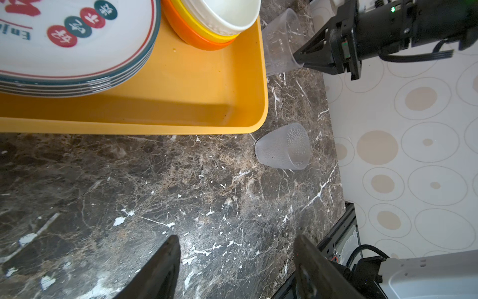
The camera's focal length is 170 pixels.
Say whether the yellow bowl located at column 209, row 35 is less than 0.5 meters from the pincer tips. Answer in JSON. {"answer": true}
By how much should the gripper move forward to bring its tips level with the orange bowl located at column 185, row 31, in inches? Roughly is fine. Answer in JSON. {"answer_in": 7}
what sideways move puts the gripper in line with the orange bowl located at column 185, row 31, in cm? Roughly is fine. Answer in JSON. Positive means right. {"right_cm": -6}
